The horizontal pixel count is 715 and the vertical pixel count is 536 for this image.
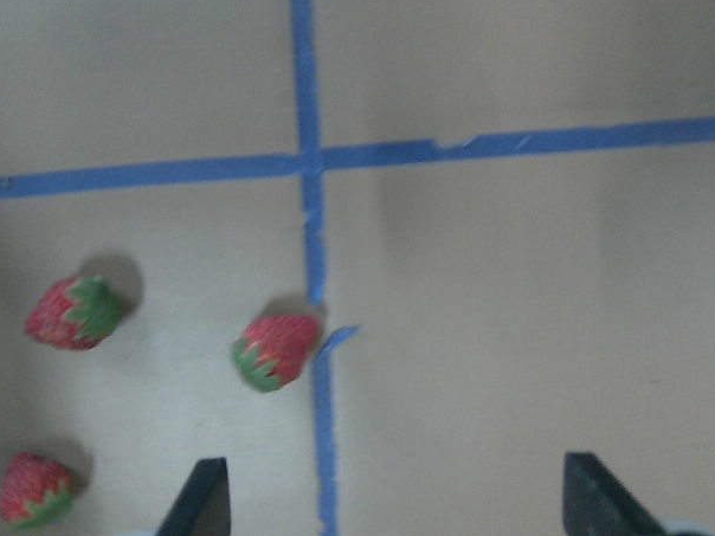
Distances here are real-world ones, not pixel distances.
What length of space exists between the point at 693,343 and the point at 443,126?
0.17 m

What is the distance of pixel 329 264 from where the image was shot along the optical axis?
0.27 metres

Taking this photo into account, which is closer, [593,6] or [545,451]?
[593,6]

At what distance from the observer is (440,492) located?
294 millimetres

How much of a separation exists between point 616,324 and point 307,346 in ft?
0.51

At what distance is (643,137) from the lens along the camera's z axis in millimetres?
260

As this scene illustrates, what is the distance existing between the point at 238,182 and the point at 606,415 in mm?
221

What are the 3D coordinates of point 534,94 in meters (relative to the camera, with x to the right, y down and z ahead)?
(0.083, -0.081, 0.258)

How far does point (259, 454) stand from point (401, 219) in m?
0.14

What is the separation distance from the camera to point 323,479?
0.29 meters

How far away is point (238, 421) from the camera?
0.29 m

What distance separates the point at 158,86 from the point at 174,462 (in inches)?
7.58

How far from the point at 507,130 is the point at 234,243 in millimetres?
142

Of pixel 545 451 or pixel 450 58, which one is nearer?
pixel 450 58

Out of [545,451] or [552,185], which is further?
[545,451]

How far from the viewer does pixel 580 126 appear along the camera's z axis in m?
0.26

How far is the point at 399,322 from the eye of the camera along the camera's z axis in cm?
27.8

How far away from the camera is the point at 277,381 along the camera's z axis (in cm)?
27.2

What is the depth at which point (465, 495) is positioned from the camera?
0.965 ft

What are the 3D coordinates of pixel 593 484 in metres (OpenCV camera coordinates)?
(0.055, 0.050, 0.127)

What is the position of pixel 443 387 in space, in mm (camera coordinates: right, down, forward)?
(44, 62, 283)
